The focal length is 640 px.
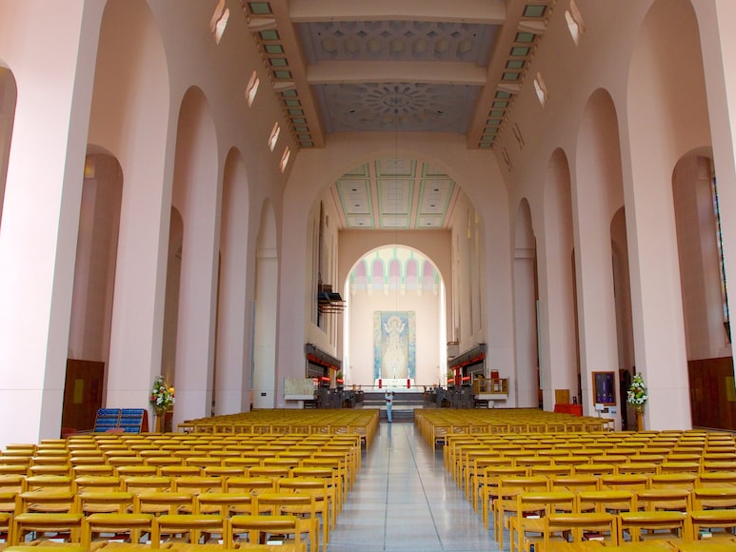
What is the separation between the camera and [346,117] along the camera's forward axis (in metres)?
21.9

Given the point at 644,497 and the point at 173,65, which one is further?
the point at 173,65

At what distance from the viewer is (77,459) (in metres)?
5.33

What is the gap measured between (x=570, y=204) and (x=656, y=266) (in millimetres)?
6565

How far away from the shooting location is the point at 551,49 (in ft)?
48.3

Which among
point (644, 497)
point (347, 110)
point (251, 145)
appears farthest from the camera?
point (347, 110)

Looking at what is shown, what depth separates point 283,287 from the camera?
22209 mm

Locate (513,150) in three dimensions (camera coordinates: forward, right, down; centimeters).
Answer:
(2023, 468, -402)

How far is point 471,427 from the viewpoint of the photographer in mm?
9793

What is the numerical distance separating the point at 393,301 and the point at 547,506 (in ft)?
132

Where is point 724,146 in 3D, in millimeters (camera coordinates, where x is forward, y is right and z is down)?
(8153, 4688, -1712)

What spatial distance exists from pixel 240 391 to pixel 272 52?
27.8 feet

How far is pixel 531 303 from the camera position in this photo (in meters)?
20.8

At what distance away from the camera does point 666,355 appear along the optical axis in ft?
34.3

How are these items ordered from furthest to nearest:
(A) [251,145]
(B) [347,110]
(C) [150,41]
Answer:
(B) [347,110] → (A) [251,145] → (C) [150,41]

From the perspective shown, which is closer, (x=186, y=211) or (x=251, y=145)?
(x=186, y=211)

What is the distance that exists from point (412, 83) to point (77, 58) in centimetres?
1196

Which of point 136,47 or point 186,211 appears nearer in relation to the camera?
point 136,47

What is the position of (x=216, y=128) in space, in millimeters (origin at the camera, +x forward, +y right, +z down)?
(13910, -3242, -3163)

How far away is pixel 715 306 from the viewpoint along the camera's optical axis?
47.6 ft

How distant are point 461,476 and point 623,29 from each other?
841 centimetres

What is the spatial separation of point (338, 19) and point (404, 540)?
12.8 metres

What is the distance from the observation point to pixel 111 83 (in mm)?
11451
